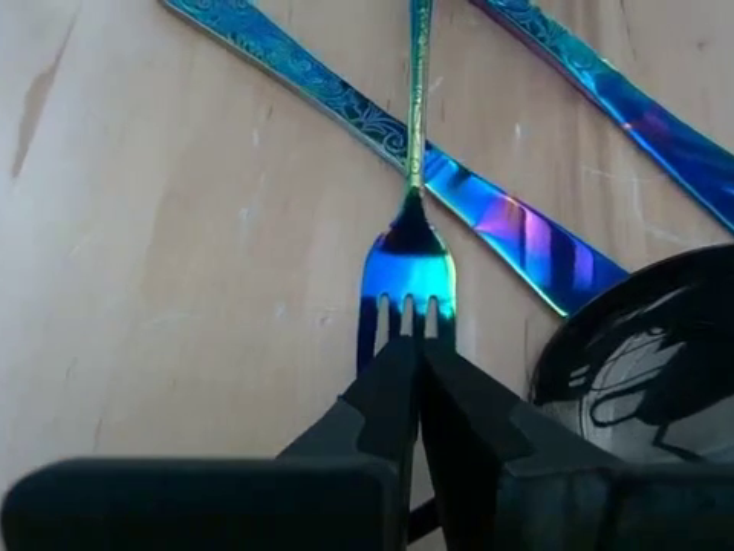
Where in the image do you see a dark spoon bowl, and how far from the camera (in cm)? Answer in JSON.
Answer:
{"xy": [711, 360], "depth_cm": 9.9}

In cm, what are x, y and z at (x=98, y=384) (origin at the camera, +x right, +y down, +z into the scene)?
(-6.6, 2.7, 12.3)

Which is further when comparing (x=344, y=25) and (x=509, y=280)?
(x=344, y=25)

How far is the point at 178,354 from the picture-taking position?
124mm

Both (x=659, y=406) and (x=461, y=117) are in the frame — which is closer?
(x=659, y=406)

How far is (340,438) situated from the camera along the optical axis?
6.3cm

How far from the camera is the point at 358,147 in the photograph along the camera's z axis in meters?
0.142

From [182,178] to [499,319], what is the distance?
95mm

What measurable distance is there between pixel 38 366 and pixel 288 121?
0.093m

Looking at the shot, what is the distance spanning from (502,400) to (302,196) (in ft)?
0.276

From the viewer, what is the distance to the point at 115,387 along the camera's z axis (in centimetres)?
12.2

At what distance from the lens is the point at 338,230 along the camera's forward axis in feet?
0.439

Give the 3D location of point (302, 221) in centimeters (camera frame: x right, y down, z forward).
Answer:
(-1.8, -1.5, 13.5)

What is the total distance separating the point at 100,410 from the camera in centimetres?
12.1

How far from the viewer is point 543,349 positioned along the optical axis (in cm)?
12.1

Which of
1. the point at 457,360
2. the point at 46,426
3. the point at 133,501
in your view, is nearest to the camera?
the point at 133,501

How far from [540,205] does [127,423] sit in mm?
118

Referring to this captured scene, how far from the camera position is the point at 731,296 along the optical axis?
0.330 feet
